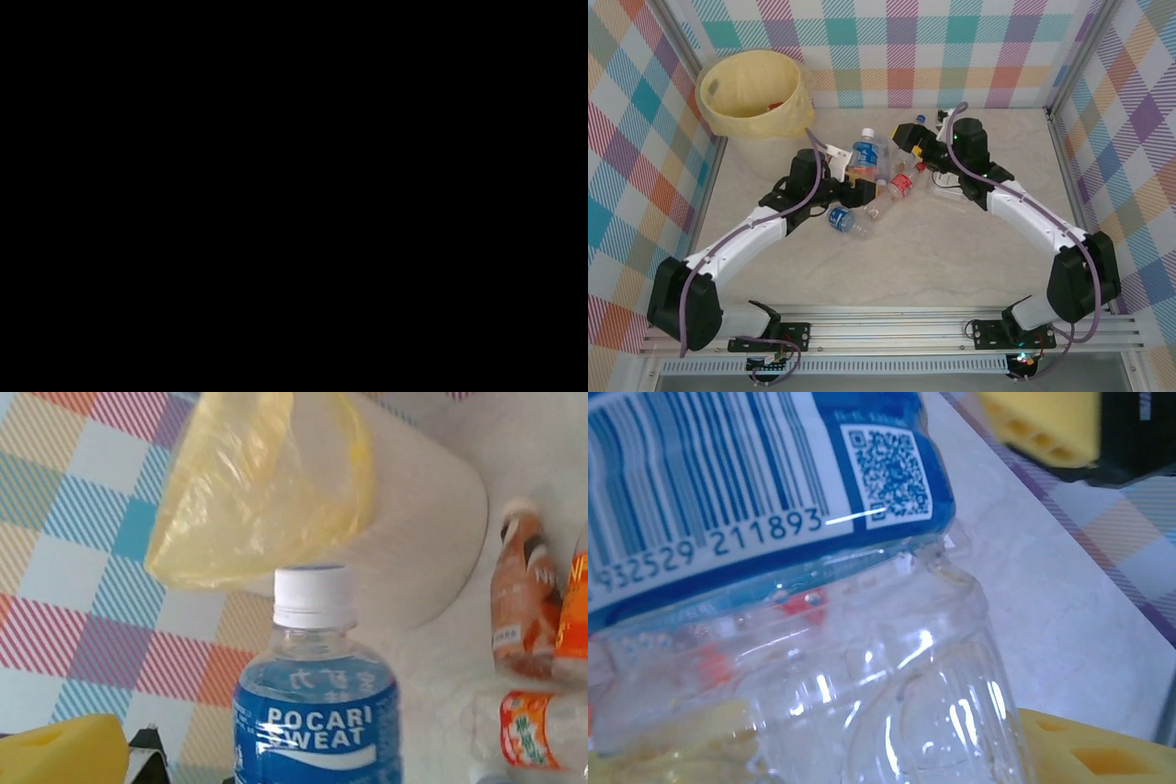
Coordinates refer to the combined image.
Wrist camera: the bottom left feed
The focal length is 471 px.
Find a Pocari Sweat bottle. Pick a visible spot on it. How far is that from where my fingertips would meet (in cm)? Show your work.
Where the fingertips would meet: pixel (358, 735), depth ~ 9.3 cm
Pocari Sweat bottle: pixel (318, 747), depth ~ 15.3 cm
Ahead = object depth - fingertip depth = 15.3 - 9.3 = 6.0 cm
Right of the fingertips ~ -1.2 cm
Down from the fingertips ~ 2.7 cm
Total distance = sqrt(ahead**2 + right**2 + down**2) = sqrt(6.0**2 + (-1.2)**2 + 2.7**2) = 6.7 cm
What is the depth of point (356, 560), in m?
0.431
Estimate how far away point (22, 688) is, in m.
0.585
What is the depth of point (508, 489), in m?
0.492
